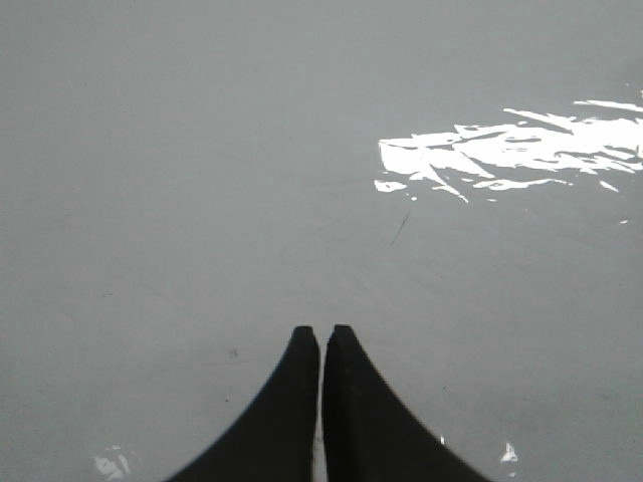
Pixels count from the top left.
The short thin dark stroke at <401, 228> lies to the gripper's right.
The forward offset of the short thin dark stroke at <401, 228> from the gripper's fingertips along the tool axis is 10 cm.
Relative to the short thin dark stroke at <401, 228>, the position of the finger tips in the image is lower.
